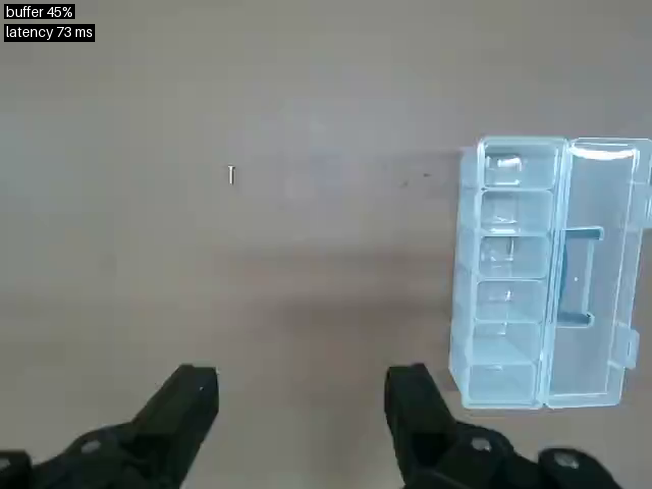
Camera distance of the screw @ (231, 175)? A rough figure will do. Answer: Roughly 0.58 meters.
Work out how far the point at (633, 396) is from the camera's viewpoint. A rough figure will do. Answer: I'd say 0.63 meters.
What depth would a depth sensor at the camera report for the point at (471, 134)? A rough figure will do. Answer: The point at (471, 134) sits about 0.57 meters away.
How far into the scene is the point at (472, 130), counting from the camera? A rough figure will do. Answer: I'd estimate 0.57 meters.
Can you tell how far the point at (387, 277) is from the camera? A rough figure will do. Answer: About 0.60 meters.
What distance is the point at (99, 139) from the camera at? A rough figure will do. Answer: It's roughly 0.58 meters from the lens.
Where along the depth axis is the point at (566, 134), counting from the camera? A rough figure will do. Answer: I'd say 0.57 meters.
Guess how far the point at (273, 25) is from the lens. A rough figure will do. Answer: It's about 0.55 meters away.
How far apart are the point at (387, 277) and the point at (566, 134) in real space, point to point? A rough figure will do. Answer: Approximately 0.33 meters.
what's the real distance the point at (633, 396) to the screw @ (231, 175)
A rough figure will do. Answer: 0.72 meters
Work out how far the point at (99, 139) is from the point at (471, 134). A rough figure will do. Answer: Straight line: 0.54 meters.
